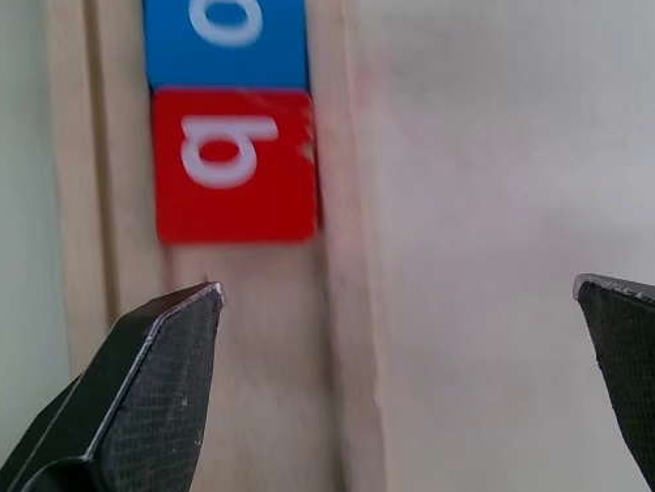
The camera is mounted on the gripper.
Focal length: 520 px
How much distance separates the camera from point column 167, row 424?
A: 3.7 cm
B: 7.2 cm
B: 7.2 cm
How much distance separates the camera from point column 361, row 5?
A: 19.3 cm
B: 31.6 cm
C: 11.8 cm
C: 11.8 cm
How much distance separates the camera from point column 636, row 410?
A: 14.1 cm
B: 25.2 cm
C: 7.9 cm
C: 7.9 cm
